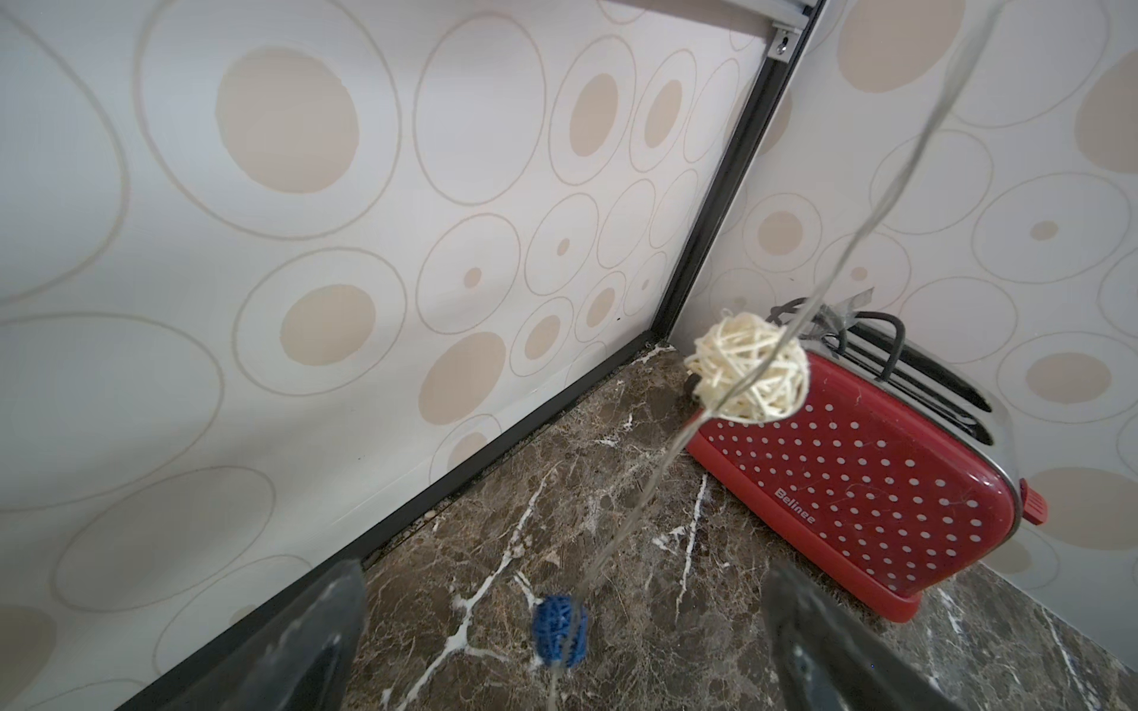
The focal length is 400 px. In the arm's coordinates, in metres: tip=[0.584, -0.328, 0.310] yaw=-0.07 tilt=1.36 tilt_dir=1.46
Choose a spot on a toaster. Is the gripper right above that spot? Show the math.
Toaster: pixel (861, 492)
Going straight down, the gripper lands: below the image
Gap right in the image ≈ 0.319 m
Gap up in the image ≈ 0.171 m
Image right, in the arm's axes = (cos(yaw), sin(yaw)) = (cos(-0.07), sin(-0.07)) = (0.998, -0.070)
Image up, in the arm's axes = (-sin(yaw), cos(yaw)) = (0.070, 0.998)
Move = gap right × image right + gap up × image up = 0.319 × (0.998, -0.070) + 0.171 × (0.070, 0.998) = (0.330, 0.148) m
Goal = tip + move = (0.584, -0.328) + (0.330, 0.148) = (0.914, -0.180) m
Length of the move = √(0.330² + 0.148²) = 0.362 m
Lined up (within 0.02 m)? 0.362 ≥ 0.02, so no
